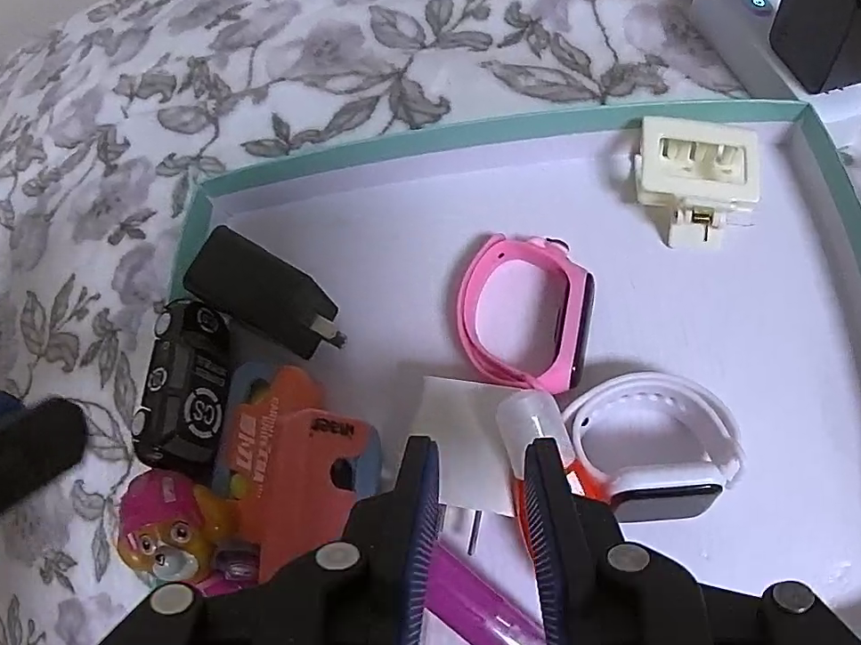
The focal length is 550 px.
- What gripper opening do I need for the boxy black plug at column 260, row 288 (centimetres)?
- 2.9cm.
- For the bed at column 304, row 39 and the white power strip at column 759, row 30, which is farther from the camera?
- The bed.
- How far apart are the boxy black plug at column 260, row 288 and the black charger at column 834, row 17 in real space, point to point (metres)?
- 0.257m.
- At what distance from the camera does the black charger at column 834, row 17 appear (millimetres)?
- 167mm.
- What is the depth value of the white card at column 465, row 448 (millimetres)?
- 171mm.
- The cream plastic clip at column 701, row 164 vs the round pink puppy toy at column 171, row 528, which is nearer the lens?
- The round pink puppy toy.
